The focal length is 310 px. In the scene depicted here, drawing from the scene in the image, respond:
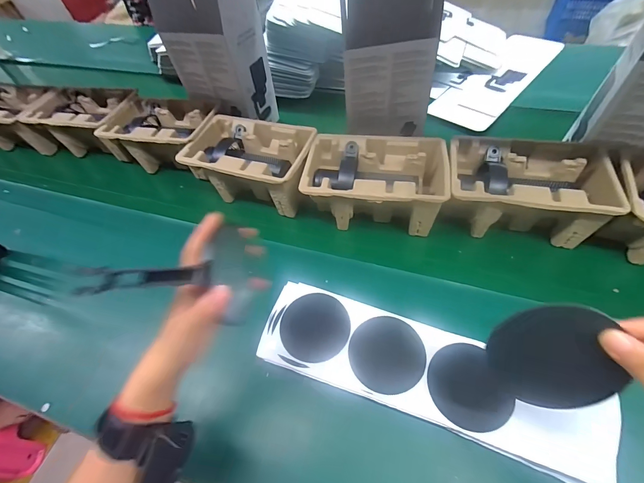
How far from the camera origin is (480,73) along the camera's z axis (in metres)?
0.807

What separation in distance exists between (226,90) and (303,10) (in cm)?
28.3

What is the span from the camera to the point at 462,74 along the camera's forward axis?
2.601 feet

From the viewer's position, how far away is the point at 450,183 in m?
0.469

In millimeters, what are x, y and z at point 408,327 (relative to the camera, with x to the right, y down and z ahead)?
(113, 113, 408)

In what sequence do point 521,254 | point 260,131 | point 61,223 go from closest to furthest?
point 521,254 → point 260,131 → point 61,223

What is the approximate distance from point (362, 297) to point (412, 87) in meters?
0.363

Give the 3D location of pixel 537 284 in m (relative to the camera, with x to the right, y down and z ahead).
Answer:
(0.356, 0.072, 0.516)

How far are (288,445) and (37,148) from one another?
2.957ft

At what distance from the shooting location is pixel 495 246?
0.522 metres

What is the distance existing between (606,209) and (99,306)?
30.70 inches

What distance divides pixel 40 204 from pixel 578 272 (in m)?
1.167

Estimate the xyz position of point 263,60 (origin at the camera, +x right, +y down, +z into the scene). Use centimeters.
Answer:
(-12.6, -38.6, 66.5)

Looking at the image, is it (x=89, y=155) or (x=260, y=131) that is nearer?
(x=260, y=131)

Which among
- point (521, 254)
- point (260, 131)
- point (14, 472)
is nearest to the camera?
point (521, 254)

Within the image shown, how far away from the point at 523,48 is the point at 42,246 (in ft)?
4.447

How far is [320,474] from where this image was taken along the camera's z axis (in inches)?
18.22

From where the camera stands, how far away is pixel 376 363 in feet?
1.296

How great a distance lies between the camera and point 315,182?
52.8 centimetres

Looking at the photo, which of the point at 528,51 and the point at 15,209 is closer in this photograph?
the point at 15,209

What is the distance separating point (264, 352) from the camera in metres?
0.418

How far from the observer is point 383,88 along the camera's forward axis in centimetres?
51.9
